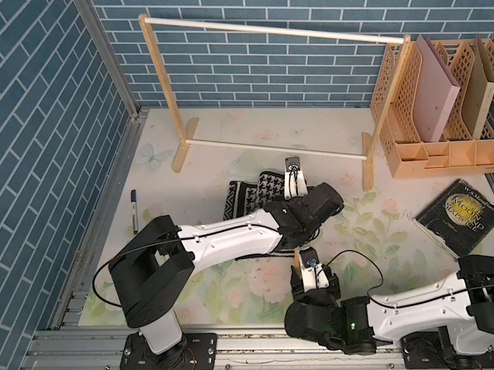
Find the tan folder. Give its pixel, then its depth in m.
(482, 83), 0.901 m
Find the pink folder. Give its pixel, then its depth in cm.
(437, 89), 89.0 cm
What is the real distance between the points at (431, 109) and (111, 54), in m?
0.98
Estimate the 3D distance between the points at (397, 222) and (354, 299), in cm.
39.5
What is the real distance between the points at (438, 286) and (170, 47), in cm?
95.1
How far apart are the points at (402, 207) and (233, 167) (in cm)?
52.0
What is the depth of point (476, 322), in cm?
44.3
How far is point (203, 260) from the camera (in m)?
0.47
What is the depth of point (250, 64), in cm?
112.7
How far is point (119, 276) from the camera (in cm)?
46.8
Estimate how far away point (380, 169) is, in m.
1.08
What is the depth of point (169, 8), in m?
0.97
